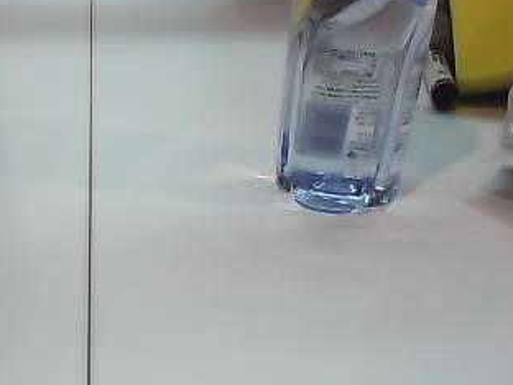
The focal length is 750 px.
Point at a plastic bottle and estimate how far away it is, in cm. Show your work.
Pixel: (359, 55)
Endpoints: (288, 47), (426, 59)
Span in pixels = sqrt((426 - 288)^2 + (59 - 47)^2) = 139 px
True span: about 6.0 cm
Distance = focal length * true span / span in pixels = 750 * 6.0 / 139 = 32.4 cm
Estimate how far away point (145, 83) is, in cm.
49.6
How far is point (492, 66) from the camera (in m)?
0.453
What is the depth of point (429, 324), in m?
0.306
